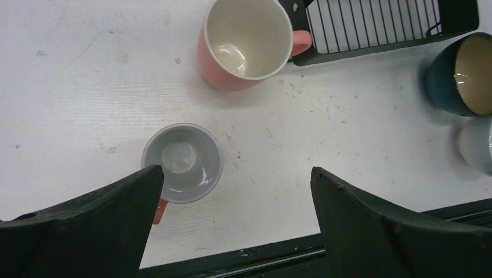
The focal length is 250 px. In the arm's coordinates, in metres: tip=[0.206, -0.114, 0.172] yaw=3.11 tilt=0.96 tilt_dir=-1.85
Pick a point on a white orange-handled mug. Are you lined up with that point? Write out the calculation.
White orange-handled mug: pixel (183, 162)
Going straight down, the gripper lands at: (208, 163)
Gap right in the picture ≈ -0.018 m
Gap up in the picture ≈ -0.002 m
Picture right, in the arm's axes = (cos(yaw), sin(yaw)) = (cos(3.11), sin(3.11)) = (-1.000, 0.032)
Picture up, in the arm's axes = (-sin(yaw), cos(yaw)) = (-0.032, -1.000)
Move = gap right × picture right + gap up × picture up = -0.018 × (-1.000, 0.032) + (-0.002) × (-0.032, -1.000) = (0.018, 0.001) m
New position = tip + move = (0.206, -0.114) + (0.018, 0.001) = (0.224, -0.113) m
Length of the move = √(0.018² + 0.001²) = 0.018 m
Lined up (within 0.02 m)? 0.018 < 0.02, so yes
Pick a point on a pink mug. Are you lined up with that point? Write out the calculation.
Pink mug: pixel (246, 37)
Going straight down, the gripper lands at: (208, 163)
Gap right in the picture ≈ 0.047 m
Gap up in the picture ≈ 0.140 m
Picture right, in the arm's axes = (cos(yaw), sin(yaw)) = (cos(3.11), sin(3.11)) = (-1.000, 0.032)
Picture up, in the arm's axes = (-sin(yaw), cos(yaw)) = (-0.032, -1.000)
Move = gap right × picture right + gap up × picture up = 0.047 × (-1.000, 0.032) + 0.140 × (-0.032, -1.000) = (-0.051, -0.138) m
New position = tip + move = (0.206, -0.114) + (-0.051, -0.138) = (0.155, -0.252) m
Length of the move = √((-0.051)² + (-0.138)²) = 0.147 m
Lined up (within 0.02 m)? 0.147 ≥ 0.02, so no
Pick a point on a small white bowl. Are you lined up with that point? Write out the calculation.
Small white bowl: pixel (479, 145)
Going straight down, the gripper lands at: (208, 163)
Gap right in the picture ≈ 0.421 m
Gap up in the picture ≈ 0.023 m
Picture right, in the arm's axes = (cos(yaw), sin(yaw)) = (cos(3.11), sin(3.11)) = (-1.000, 0.032)
Picture up, in the arm's axes = (-sin(yaw), cos(yaw)) = (-0.032, -1.000)
Move = gap right × picture right + gap up × picture up = 0.421 × (-1.000, 0.032) + 0.023 × (-0.032, -1.000) = (-0.422, -0.010) m
New position = tip + move = (0.206, -0.114) + (-0.422, -0.010) = (-0.216, -0.124) m
Length of the move = √((-0.422)² + (-0.010)²) = 0.422 m
Lined up (within 0.02 m)? 0.422 ≥ 0.02, so no
